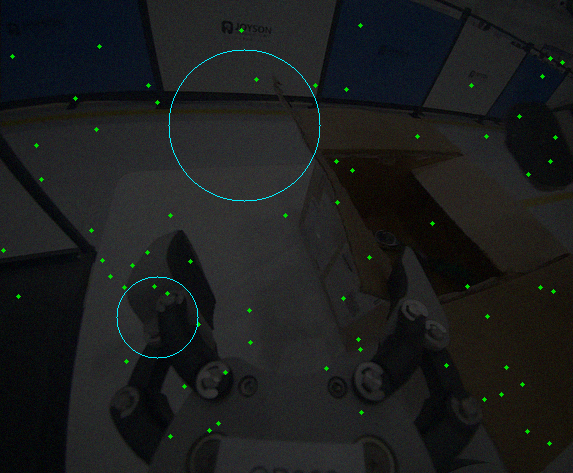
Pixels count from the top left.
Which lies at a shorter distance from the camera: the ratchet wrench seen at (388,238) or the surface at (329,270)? surface at (329,270)
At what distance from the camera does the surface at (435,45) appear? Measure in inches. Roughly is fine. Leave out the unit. 79
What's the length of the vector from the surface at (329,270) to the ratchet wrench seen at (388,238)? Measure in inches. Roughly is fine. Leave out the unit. 6
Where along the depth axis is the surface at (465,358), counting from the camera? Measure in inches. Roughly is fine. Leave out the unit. 6
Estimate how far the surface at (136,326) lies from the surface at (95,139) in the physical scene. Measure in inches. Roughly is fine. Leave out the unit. 68
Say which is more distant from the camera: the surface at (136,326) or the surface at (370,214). surface at (370,214)
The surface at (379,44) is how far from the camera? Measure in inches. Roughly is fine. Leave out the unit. 76
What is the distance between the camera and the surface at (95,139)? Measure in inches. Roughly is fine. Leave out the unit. 53
